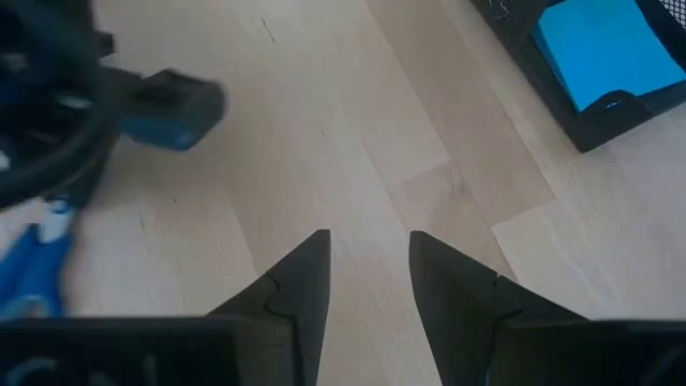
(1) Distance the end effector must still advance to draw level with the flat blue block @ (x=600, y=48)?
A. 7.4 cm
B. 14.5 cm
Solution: B
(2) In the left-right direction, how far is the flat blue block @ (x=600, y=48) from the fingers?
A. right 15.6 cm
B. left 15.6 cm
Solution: A
